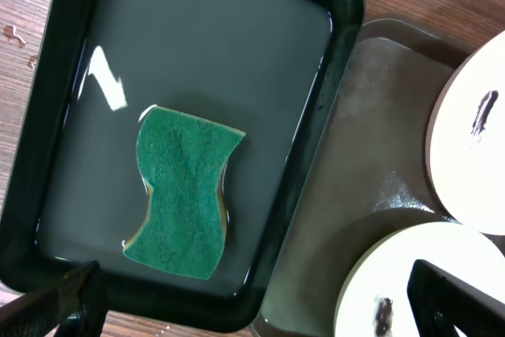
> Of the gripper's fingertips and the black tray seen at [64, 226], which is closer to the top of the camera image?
The black tray seen at [64, 226]
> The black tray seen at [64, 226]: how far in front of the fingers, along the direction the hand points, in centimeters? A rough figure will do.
12 cm
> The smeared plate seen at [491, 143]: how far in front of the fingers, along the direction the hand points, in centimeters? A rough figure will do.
18 cm
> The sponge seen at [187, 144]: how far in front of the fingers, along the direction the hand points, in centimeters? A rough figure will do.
13 cm
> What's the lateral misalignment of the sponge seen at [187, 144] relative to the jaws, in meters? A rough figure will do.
Left: 0.05 m
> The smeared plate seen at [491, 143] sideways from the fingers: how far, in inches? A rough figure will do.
Right: 8 in
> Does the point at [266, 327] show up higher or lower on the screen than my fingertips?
Lower
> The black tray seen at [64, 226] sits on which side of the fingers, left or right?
Left
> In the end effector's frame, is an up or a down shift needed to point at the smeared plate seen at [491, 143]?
Down
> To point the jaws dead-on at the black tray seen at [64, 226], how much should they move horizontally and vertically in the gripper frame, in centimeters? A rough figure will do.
Left: 15 cm, then down: 7 cm
